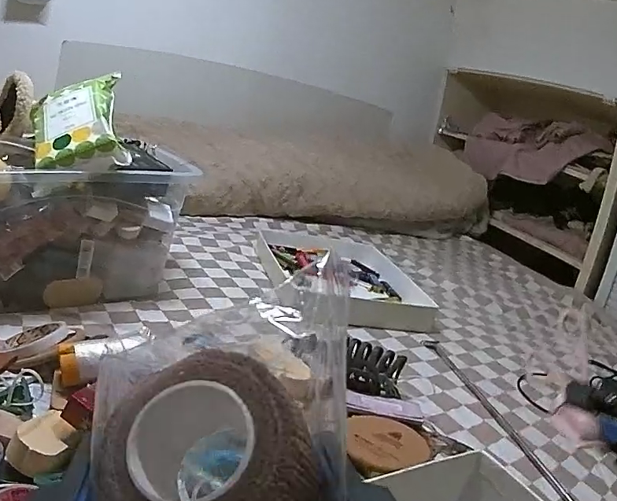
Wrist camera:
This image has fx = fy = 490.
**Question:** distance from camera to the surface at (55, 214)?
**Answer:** Somewhere near 545 millimetres.

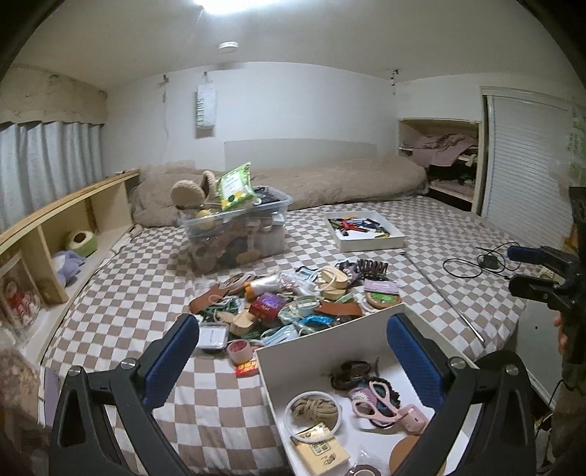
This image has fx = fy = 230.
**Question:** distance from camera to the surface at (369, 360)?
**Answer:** Somewhere near 365 millimetres.

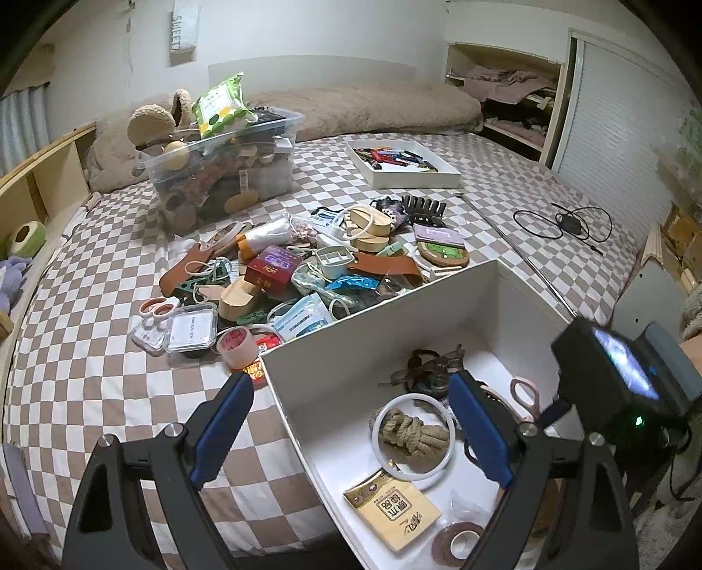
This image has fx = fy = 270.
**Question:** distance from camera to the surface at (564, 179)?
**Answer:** Somewhere near 891 millimetres.

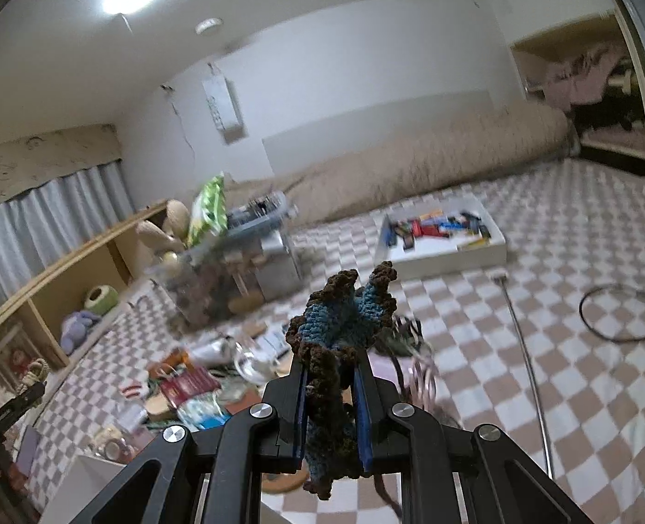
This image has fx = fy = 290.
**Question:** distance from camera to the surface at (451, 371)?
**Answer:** Somewhere near 306 millimetres.

